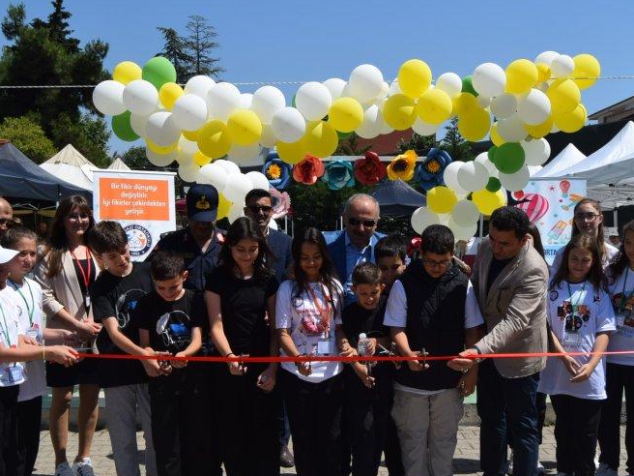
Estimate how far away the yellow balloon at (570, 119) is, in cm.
605.9
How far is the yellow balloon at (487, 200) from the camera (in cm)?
702.7
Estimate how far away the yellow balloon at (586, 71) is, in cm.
589.8
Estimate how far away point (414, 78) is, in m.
5.82
